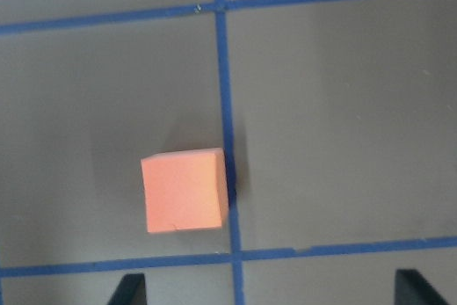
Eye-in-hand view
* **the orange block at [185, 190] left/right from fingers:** 2.1in left
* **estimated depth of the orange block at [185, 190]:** 12.8in
